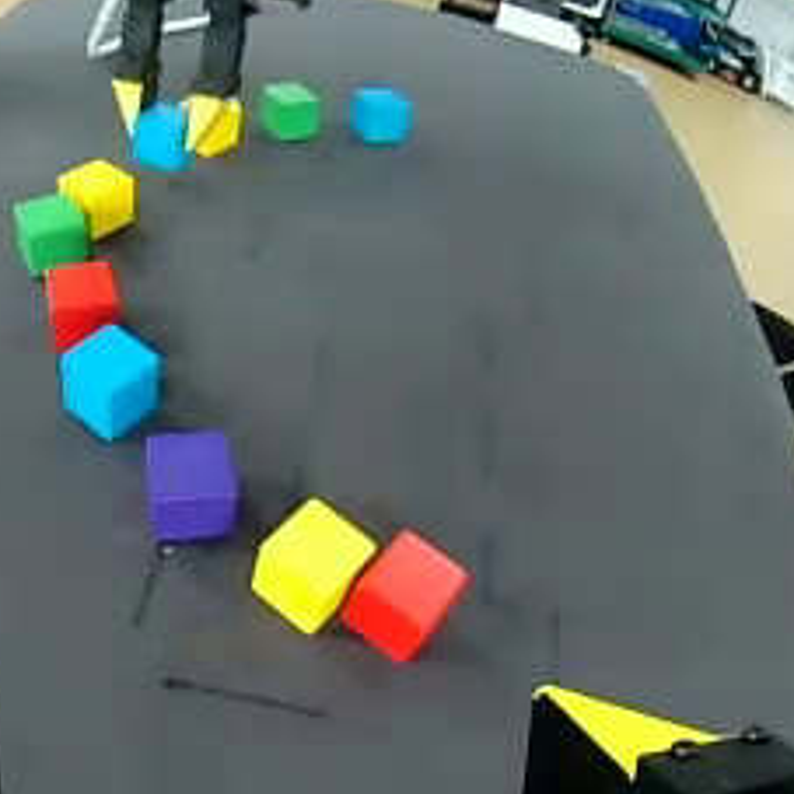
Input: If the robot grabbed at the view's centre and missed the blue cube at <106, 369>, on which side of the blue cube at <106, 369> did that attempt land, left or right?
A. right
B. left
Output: A.
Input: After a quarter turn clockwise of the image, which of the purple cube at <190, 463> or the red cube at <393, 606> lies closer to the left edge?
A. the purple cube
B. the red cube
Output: B.
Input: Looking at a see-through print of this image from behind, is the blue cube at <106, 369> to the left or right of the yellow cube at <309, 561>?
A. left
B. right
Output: B.
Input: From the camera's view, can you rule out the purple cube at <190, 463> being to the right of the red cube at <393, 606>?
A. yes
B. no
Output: A.
